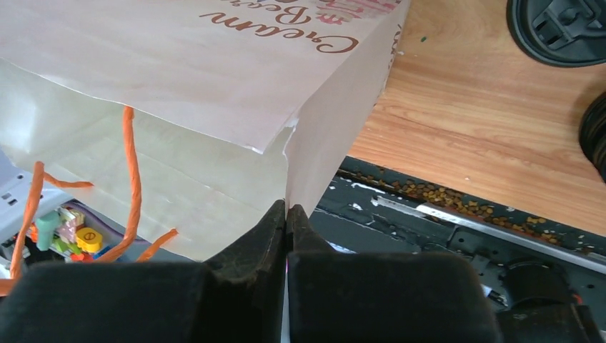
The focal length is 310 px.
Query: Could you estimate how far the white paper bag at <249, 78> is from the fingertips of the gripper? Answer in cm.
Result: 6.3
